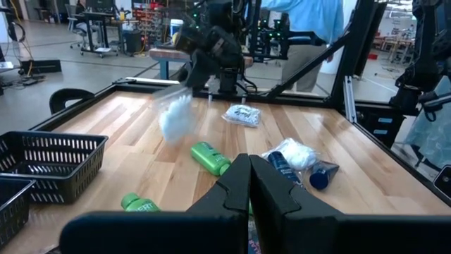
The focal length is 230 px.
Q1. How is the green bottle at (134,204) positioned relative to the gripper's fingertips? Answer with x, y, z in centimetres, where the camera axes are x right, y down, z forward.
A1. (-12.5, 7.4, 17.3)

